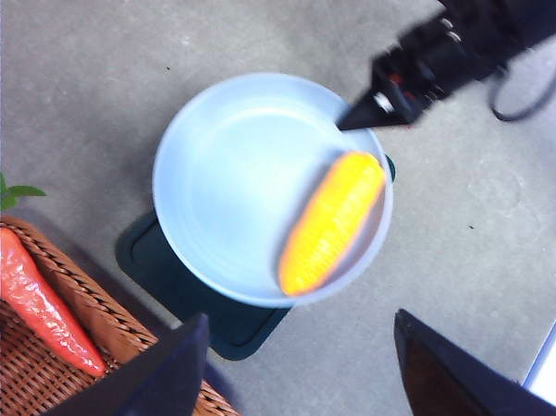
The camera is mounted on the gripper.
To drag a selection box from the center of the red-orange carrot at pixel column 42, row 305 to the center of the orange-yellow corn at pixel column 333, row 222 in top-origin pixel coordinates, would the y displacement be positive or negative?
Answer:
negative
If you push the red-orange carrot at pixel column 42, row 305 sideways from its left side, as seen from the camera, does it move away from the gripper or toward the gripper?
Answer:
toward the gripper
